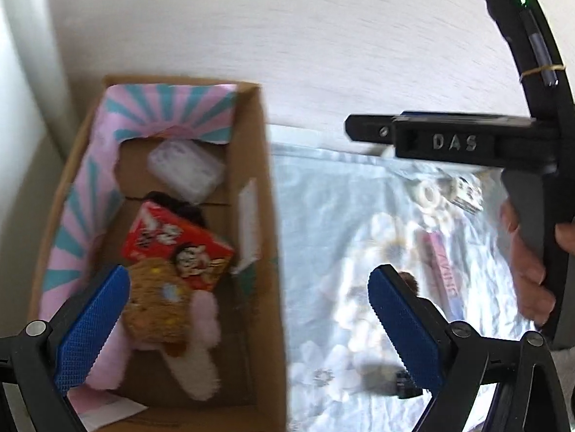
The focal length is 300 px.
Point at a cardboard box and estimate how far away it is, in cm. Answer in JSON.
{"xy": [248, 413], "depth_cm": 20.5}
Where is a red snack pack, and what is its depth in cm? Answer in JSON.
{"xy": [199, 257], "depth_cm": 25.3}
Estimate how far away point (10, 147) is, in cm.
21.5
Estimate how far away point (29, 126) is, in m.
0.240
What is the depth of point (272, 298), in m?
0.198
